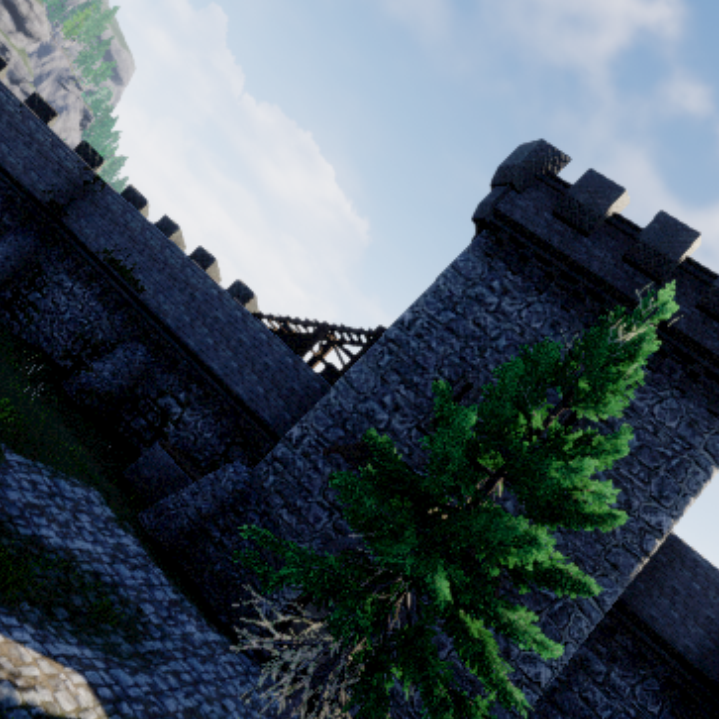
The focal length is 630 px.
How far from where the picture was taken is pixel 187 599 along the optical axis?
16.3 metres

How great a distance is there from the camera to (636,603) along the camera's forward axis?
17603mm

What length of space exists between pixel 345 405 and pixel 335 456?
1.59 metres

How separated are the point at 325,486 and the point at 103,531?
584 centimetres

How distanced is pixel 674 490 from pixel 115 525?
1445cm

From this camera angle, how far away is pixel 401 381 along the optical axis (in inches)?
752

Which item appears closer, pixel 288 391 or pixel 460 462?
pixel 460 462

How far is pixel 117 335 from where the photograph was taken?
86.8ft

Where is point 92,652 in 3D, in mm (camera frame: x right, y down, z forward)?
(-4527, 5029, 11288)

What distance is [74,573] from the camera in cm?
1297

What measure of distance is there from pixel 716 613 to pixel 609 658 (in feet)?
10.7

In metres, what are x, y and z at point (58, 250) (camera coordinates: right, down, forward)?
(-13.00, -4.75, 28.80)

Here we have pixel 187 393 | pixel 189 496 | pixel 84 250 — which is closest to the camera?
pixel 189 496

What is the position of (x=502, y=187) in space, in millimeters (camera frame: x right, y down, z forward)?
(4704, -5599, 20289)

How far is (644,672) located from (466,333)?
10904 mm

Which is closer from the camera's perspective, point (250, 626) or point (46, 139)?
point (250, 626)

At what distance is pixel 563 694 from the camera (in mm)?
17660

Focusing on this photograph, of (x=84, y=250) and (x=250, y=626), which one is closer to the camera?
(x=250, y=626)

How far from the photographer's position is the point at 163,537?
18135mm

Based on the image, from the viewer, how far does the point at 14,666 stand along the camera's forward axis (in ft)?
30.5

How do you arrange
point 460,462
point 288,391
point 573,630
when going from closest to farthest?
point 460,462 → point 573,630 → point 288,391

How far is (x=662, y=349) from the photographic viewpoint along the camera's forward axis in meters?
17.3

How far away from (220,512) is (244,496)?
792 mm
